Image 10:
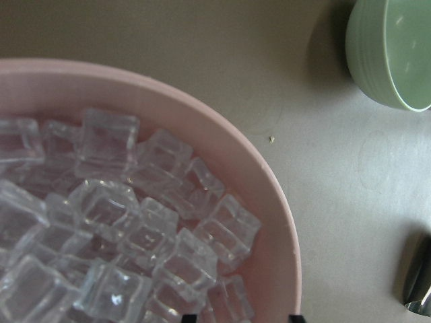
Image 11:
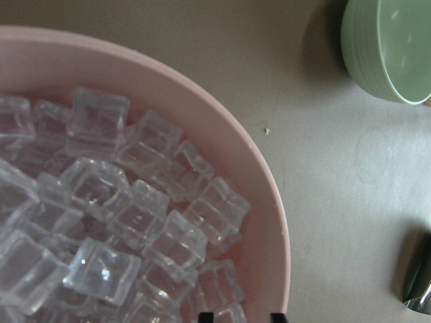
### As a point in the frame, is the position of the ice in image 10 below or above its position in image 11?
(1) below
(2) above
2

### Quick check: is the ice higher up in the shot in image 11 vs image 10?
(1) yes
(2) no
2

